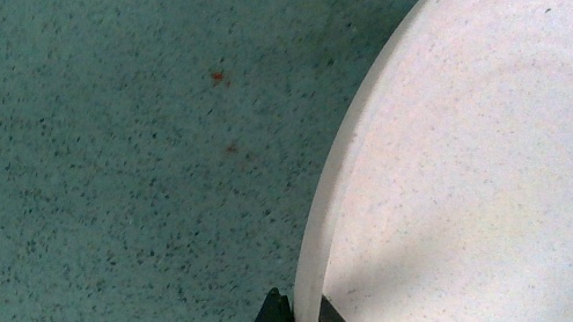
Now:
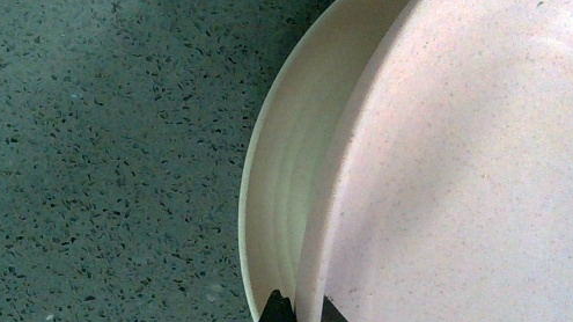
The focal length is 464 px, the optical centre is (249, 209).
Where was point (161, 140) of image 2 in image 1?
out of view
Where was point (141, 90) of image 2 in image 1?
out of view
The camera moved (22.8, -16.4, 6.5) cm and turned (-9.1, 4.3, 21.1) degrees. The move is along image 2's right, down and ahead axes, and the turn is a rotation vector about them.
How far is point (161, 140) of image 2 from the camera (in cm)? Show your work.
In image 1: out of view, so can't triangulate
Depth by eye ≈ 19.2 cm
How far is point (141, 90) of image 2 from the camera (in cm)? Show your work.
In image 1: out of view, so can't triangulate
Depth by eye ≈ 19.1 cm
